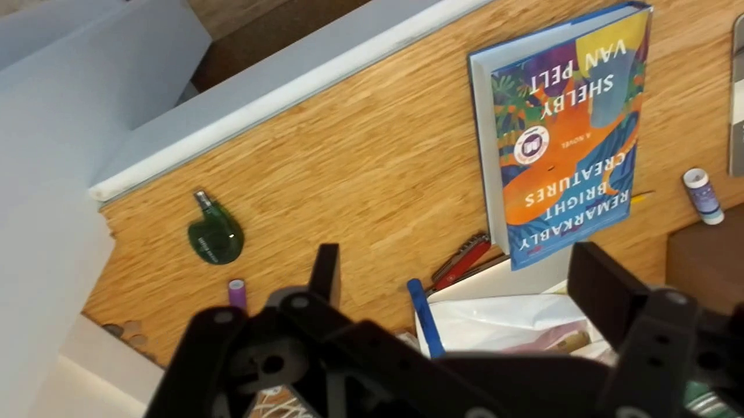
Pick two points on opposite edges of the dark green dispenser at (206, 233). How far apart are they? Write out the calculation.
Actual size ≈ 5.2 cm
Endpoints: (192, 248), (228, 212)
Apparent size = √((228 - 192)² + (248 - 212)²) = 51 px
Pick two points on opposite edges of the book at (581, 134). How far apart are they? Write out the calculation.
Actual size ≈ 16.1 cm
Endpoints: (479, 147), (638, 128)
Apparent size = √((638 - 479)² + (147 - 128)²) = 160 px
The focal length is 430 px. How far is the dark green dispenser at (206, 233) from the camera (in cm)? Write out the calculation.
Depth = focal length × actual size / apparent size = 430 × 5.2 / 51 = 43.8 cm
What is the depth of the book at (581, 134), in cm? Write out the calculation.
Depth = focal length × actual size / apparent size = 430 × 16.1 / 160 = 43.3 cm
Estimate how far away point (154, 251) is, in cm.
44.9
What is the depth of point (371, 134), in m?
0.416
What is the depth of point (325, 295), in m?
0.125
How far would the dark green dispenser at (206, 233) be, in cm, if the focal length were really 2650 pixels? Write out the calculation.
Depth = focal length × actual size / apparent size = 2650 × 5.2 / 51 = 270.2 cm
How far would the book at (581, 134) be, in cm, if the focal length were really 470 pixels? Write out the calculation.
Depth = focal length × actual size / apparent size = 470 × 16.1 / 160 = 47.3 cm
